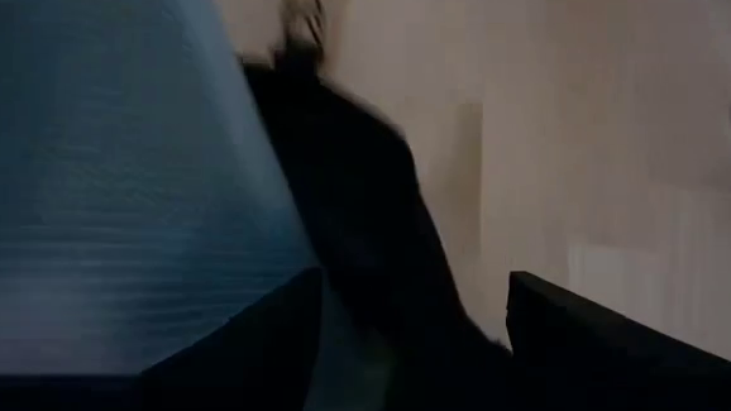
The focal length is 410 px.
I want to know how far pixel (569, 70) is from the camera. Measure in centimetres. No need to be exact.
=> It's about 25 centimetres away.
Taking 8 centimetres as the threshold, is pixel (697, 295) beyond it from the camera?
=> yes
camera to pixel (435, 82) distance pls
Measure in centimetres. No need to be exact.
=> I'd say 25 centimetres.
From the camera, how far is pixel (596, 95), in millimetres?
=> About 241 millimetres from the camera.
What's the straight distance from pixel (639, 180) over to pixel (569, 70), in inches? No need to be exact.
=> It's about 3 inches.
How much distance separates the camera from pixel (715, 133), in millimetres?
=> Maybe 231 millimetres.
